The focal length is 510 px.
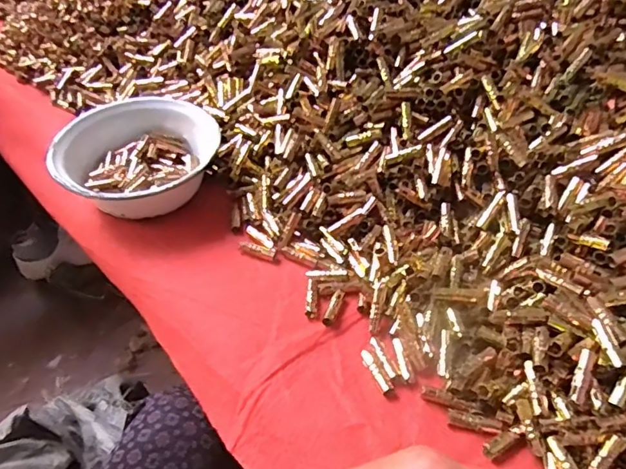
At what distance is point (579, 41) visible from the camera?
516mm

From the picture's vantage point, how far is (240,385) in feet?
1.382

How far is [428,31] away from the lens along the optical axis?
578 millimetres

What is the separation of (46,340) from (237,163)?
0.668 m

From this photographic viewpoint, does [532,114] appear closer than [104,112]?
Yes

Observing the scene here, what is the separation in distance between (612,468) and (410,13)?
0.500 metres

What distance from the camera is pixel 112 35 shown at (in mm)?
776

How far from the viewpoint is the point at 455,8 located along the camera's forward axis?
624 mm

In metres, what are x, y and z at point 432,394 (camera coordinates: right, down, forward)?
(0.095, 0.127, 0.408)

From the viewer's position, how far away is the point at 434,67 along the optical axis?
1.859 feet

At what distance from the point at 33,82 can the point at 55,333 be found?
0.495 m

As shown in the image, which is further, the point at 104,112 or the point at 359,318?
the point at 104,112

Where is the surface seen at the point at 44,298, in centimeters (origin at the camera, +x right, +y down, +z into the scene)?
(-55.2, 13.2, 106.0)

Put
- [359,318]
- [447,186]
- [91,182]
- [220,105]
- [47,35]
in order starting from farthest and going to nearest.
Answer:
[47,35] > [220,105] > [91,182] > [447,186] > [359,318]

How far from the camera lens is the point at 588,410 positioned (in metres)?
0.368

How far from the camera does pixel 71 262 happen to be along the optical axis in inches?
41.90

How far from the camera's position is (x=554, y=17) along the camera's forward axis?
1.810ft

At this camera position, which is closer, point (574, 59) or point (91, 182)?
point (574, 59)

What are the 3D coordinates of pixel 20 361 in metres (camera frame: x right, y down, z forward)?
(-0.556, 0.242, 0.981)

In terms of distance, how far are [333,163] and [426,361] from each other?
0.772 feet

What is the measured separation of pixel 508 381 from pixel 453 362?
0.147ft

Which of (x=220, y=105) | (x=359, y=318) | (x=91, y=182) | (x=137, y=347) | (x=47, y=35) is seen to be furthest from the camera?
(x=137, y=347)

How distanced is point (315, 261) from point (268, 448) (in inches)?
7.30
